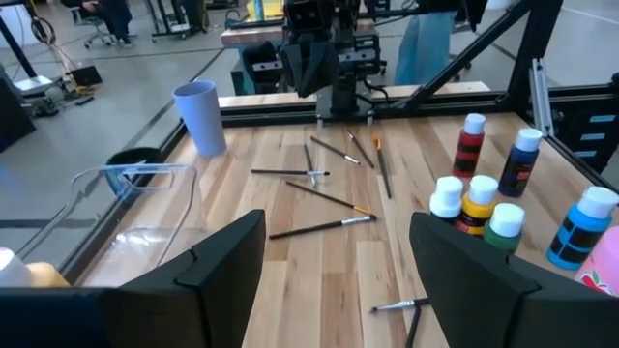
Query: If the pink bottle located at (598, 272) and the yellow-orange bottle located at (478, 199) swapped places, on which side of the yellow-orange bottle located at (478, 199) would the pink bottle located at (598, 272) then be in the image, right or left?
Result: left
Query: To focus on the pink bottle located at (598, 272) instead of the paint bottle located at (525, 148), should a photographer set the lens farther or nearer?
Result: nearer
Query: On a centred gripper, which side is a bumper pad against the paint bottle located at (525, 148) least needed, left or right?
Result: left
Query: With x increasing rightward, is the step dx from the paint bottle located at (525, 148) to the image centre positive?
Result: no
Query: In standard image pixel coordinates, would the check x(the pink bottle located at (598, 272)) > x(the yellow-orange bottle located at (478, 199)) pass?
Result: yes
